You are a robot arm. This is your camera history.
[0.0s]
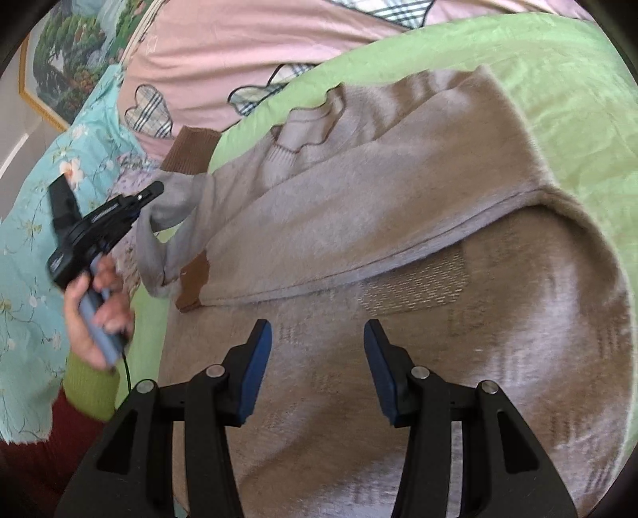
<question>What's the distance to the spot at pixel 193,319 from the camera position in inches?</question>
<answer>10.5 inches</answer>
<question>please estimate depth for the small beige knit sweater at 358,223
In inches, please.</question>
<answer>8.1 inches</answer>
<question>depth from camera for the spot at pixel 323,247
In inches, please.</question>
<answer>8.3 inches</answer>
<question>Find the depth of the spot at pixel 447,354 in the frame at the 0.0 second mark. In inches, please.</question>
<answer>4.7 inches</answer>
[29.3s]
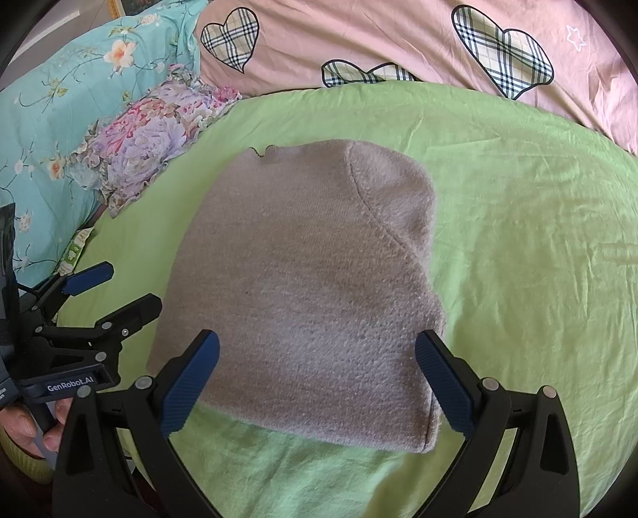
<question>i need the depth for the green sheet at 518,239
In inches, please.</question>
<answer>7.5 inches</answer>
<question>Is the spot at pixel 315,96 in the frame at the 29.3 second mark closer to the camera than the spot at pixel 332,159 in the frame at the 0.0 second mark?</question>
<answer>Nope</answer>
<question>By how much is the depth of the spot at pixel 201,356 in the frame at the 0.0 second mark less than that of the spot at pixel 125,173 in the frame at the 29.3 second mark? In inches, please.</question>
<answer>6.9 inches</answer>
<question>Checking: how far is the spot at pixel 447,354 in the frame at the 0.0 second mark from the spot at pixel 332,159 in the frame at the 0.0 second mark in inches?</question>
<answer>8.7 inches</answer>
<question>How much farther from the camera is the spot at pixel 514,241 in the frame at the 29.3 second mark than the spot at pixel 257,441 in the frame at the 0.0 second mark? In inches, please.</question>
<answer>1.7 inches</answer>
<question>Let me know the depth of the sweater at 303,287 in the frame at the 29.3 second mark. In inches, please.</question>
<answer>6.3 inches</answer>
